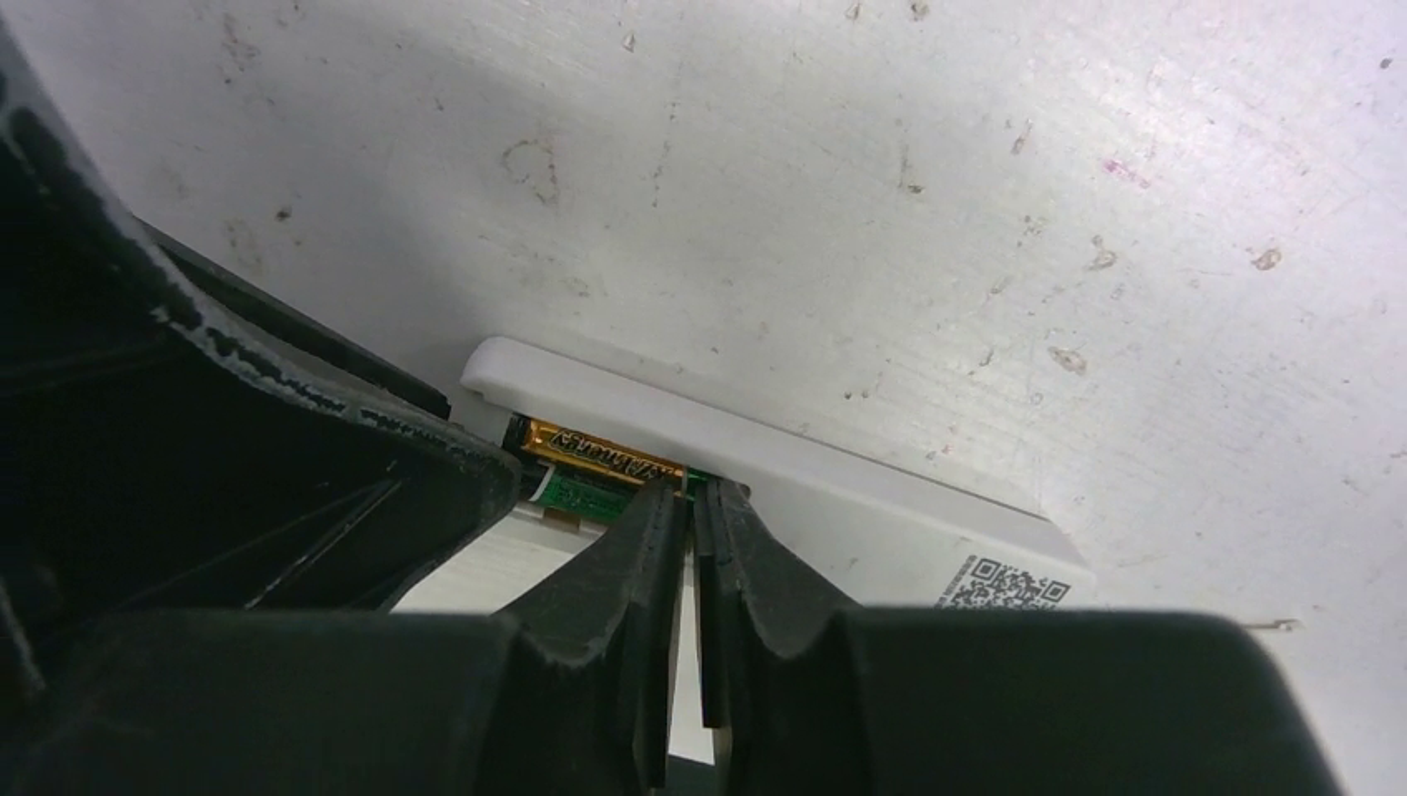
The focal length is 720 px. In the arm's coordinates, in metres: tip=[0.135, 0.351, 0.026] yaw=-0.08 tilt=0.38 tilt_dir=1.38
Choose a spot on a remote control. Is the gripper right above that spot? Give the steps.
Remote control: pixel (832, 481)
Spot straight below the gripper: (683, 485)
Gap right in the image ~ 0.031 m
Gap up in the image ~ 0.000 m
Image right, in the arm's axes = (cos(yaw), sin(yaw)) = (cos(-0.08), sin(-0.08)) = (0.997, -0.080)
Image up, in the arm's axes = (-sin(yaw), cos(yaw)) = (0.080, 0.997)
Move = gap right * image right + gap up * image up = 0.031 * (0.997, -0.080) + 0.000 * (0.080, 0.997) = (0.031, -0.002) m
Goal = tip + move = (0.135, 0.351) + (0.031, -0.002) = (0.166, 0.349) m
Length of the move = sqrt(0.031**2 + (-0.002)**2) = 0.031 m
Lined up (within 0.02 m)? 0.031 >= 0.02, so no
